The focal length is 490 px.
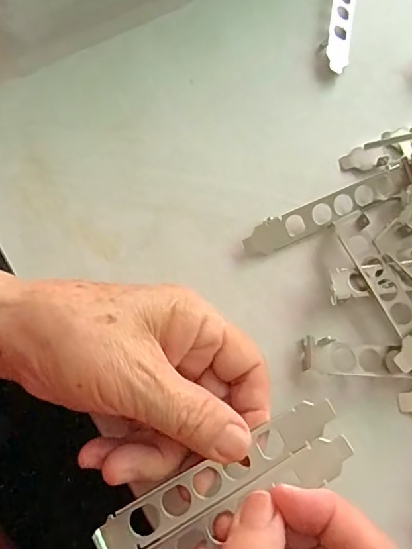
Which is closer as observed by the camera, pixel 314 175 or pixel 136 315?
pixel 136 315

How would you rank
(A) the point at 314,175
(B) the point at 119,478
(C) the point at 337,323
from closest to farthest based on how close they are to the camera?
(B) the point at 119,478 < (C) the point at 337,323 < (A) the point at 314,175

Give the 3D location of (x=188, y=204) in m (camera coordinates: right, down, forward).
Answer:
(-0.011, -0.046, 0.319)

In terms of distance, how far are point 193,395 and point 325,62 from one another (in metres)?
0.26

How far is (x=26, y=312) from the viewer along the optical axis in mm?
219

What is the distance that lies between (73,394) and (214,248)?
0.13 meters

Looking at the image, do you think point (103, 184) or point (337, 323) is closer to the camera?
point (337, 323)

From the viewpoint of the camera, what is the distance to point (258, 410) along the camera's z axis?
24.4 cm

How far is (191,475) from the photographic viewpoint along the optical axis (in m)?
0.23

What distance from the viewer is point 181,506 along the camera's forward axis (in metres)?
0.23

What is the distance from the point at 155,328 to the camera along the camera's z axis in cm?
22.7

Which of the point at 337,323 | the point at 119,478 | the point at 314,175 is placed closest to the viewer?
the point at 119,478

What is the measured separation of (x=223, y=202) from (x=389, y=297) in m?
0.12

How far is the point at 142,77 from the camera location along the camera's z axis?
1.128 feet

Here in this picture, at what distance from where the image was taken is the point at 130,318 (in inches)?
8.73

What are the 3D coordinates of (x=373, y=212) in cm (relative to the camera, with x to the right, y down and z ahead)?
(10.9, -4.0, 31.3)

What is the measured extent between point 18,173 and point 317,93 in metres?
0.21

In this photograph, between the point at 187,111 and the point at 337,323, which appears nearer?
the point at 337,323

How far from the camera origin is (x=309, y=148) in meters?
0.33

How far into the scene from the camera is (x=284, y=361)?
0.28 m

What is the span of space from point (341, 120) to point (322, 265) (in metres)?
0.11

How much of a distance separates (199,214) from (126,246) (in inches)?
2.00

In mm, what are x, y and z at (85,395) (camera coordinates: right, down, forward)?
(-52, 51, 214)
